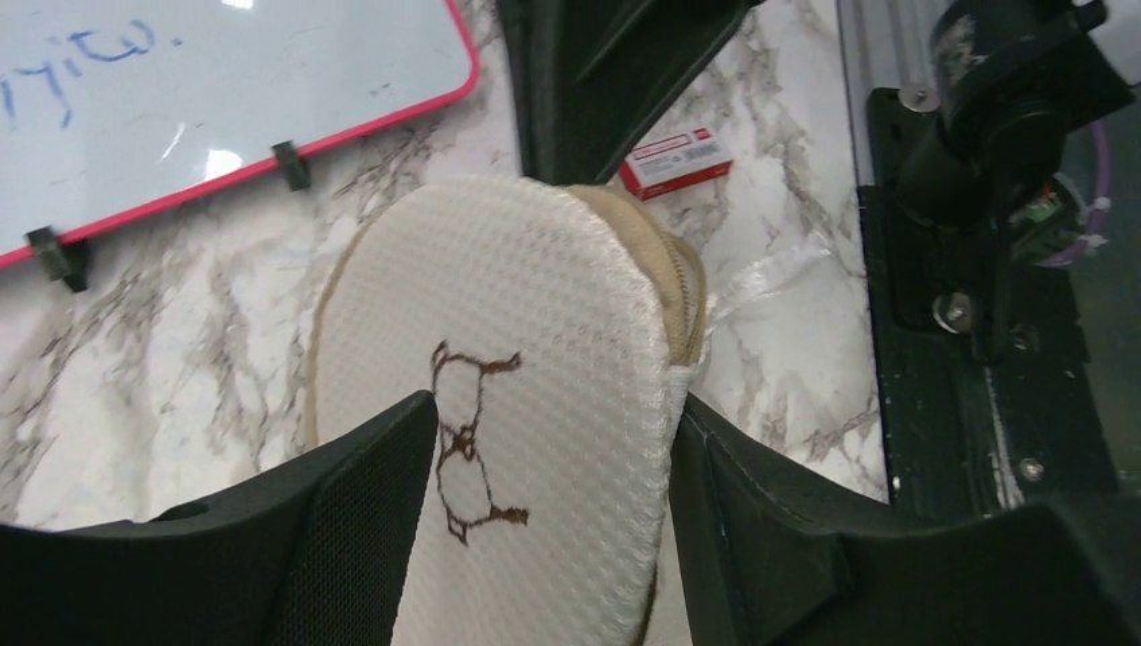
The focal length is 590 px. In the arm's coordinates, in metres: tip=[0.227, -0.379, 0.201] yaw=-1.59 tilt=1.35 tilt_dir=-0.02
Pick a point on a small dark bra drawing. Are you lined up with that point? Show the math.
Small dark bra drawing: at (462, 456)
Spot straight below the gripper: (547, 402)
Gap right in the image ≈ -0.022 m
Gap up in the image ≈ -0.011 m
Image right, in the arm's axes = (cos(yaw), sin(yaw)) = (cos(-1.59), sin(-1.59)) = (-0.019, -1.000)
Image up, in the arm's axes = (-sin(yaw), cos(yaw)) = (1.000, -0.019)
Move = gap right * image right + gap up * image up = -0.022 * (-0.019, -1.000) + (-0.011) * (1.000, -0.019) = (-0.011, 0.022) m
Goal = tip + move = (0.227, -0.379) + (-0.011, 0.022) = (0.216, -0.357) m
Distance to move = sqrt((-0.011)^2 + 0.022^2) = 0.025 m
Lined up (within 0.02 m)? 0.025 >= 0.02, so no
